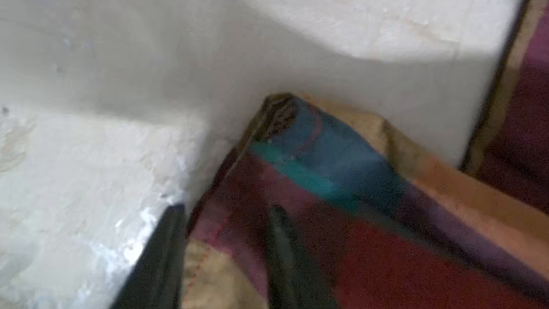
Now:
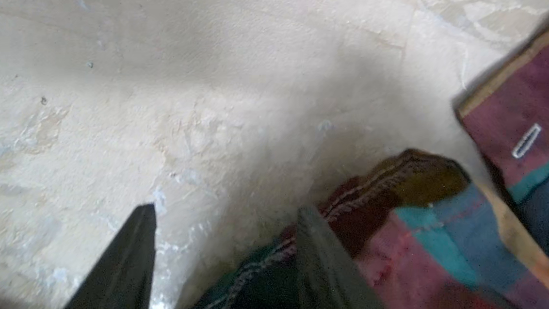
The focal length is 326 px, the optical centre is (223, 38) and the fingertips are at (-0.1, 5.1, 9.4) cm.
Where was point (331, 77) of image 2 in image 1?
[359, 81]
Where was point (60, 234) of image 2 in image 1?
[38, 257]
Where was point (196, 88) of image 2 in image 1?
[188, 95]
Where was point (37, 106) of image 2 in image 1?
out of view
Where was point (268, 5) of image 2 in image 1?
out of view
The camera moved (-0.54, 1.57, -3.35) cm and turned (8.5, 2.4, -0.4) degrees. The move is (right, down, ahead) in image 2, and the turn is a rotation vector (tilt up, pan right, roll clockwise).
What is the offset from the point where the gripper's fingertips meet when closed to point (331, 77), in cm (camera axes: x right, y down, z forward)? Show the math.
Match in image 1: (359, 81)
Lens distortion: small
Corrected for the turn = (359, 81) rotated by (-8.5, -2.4, 0.4) degrees = (347, 131)
Shift in y = 131 - 77 = 54 px
Pixels from centre = 131 - 38 = 93 px
Depth = (focal length * move down - pixels from centre * move ahead) / shift = (326 * 1.57 - 93 * (-3.35)) / 54 = (511.82 - (-311.55)) / 54 = 823.37 / 54 = 15.2 cm
Right of the camera = (x - centre x) * depth / focal length = (331 - 223) * 15.2 / 326 = 5.0 cm
Down from the camera = (y - centre y) * depth / focal length = (77 - 38) * 15.2 / 326 = 1.8 cm
Offset = (right, down, depth) - fingertips = (5.0, 1.8, 15.2) - (-0.1, 5.1, 9.4) = (5.1, -3.3, 5.8) cm
Between the fingers? no
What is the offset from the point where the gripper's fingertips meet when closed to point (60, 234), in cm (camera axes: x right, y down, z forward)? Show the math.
Match in image 1: (38, 257)
Lens distortion: small
Corrected for the turn = (38, 257) rotated by (-8.5, -2.4, 0.4) degrees = (-7, 342)
Shift in y = 342 - 234 = 108 px
Pixels from centre = 342 - 38 = 304 px
Depth = (focal length * move down - pixels from centre * move ahead) / shift = (326 * 1.57 - 304 * (-3.35)) / 108 = (511.82 - (-1018.4)) / 108 = 1530.22 / 108 = 14.2 cm
Right of the camera: about -7.1 cm
Down from the camera: about 8.0 cm
Offset = (right, down, depth) - fingertips = (-7.1, 8.0, 14.2) - (-0.1, 5.1, 9.4) = (-7.0, 2.9, 4.8) cm
Between the fingers? no
